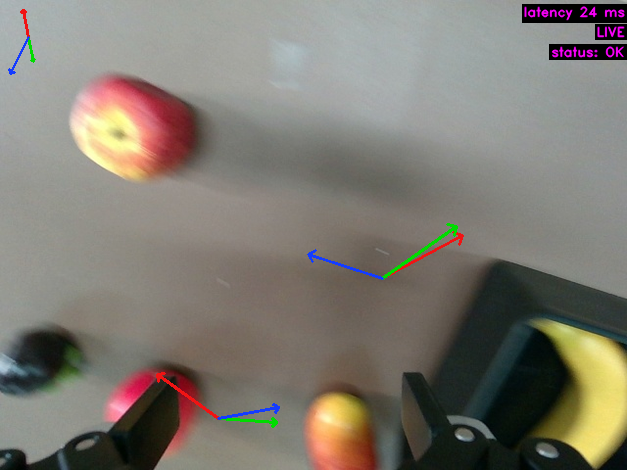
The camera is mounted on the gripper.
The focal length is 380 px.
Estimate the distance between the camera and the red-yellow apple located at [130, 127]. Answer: 24.8 cm
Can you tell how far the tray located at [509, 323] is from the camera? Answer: 23.0 cm
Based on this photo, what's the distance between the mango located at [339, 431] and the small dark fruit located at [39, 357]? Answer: 29.2 cm
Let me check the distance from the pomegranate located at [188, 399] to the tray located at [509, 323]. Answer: 29.5 cm
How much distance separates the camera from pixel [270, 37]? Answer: 26.8 cm
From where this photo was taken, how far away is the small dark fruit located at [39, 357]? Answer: 36.1 cm
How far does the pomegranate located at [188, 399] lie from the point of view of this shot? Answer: 36.5 cm
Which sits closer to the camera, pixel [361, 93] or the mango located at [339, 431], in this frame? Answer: pixel [361, 93]
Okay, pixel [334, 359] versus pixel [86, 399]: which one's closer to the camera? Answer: pixel [334, 359]
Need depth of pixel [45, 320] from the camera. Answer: 39.3 cm
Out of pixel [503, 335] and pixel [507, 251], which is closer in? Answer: pixel [503, 335]
